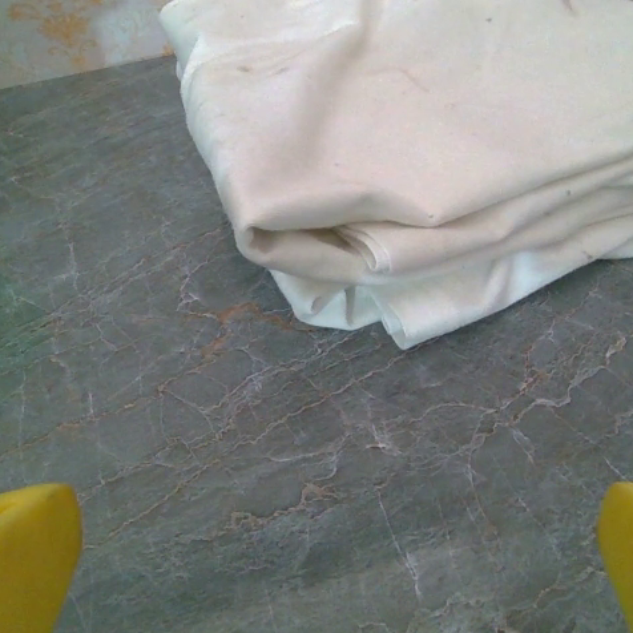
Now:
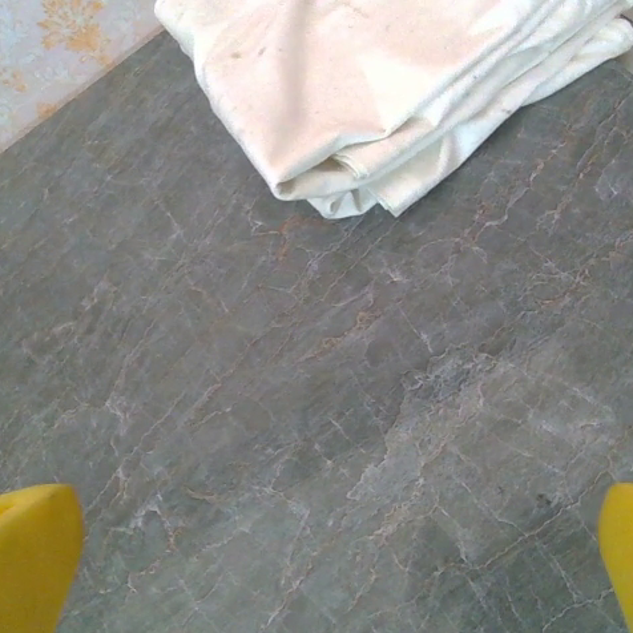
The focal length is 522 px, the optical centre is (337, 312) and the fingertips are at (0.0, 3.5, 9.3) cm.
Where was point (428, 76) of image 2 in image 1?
[511, 167]
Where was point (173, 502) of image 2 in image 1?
out of view
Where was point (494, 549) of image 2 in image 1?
out of view
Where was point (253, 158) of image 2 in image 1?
[224, 182]
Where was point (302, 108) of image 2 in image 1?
[316, 152]
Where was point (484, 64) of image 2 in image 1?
[585, 180]
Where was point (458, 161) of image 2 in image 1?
[509, 299]
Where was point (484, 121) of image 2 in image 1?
[556, 259]
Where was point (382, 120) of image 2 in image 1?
[431, 201]
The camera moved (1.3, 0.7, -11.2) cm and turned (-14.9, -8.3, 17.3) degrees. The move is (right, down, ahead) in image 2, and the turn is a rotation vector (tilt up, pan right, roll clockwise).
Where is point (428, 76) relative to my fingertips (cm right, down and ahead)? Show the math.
In image 1: (511, 167)
Lens distortion: small
Without the rotation = (511, 167) rotated by (14.9, 8.3, -17.3) degrees = (544, -78)
Disparity in y = -78 - 76 = -154 px
Pixels from centre = -78 - 312 = -390 px
Depth = (focal length × move down - pixels from centre × move ahead) / disparity = (522 × 0.7 - (-390) × (-11.2)) / (-154) = (365.4 - 4368) / (-154) = -4002.6 / (-154) = 26.0 cm
Right of the camera = (x - centre x) × depth / focal length = (428 - 337) × 26.0 / 522 = 4.5 cm
Down from the camera = (y - centre y) × depth / focal length = (76 - 312) × 26.0 / 522 = -11.8 cm
From the fingertips = (right, down, depth) - fingertips = (4.5, -11.8, 26.0) - (0.0, 3.5, 9.3) = (4.5, -15.3, 16.7) cm
Between the fingers? no
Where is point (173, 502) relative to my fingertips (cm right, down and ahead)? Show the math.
In image 1: out of view, so can't triangulate
Depth by eye ≈ 28.0 cm
Right of the camera = (x - centre x) × depth / focal length = (173 - 337) × 28.0 / 522 = -8.8 cm
Down from the camera = (y - centre y) × depth / focal length = (502 - 312) × 28.0 / 522 = 10.2 cm
From the fingertips = (right, down, depth) - fingertips = (-8.8, 10.2, 28.0) - (0.0, 3.5, 9.3) = (-8.8, 6.7, 18.7) cm
Between the fingers? no
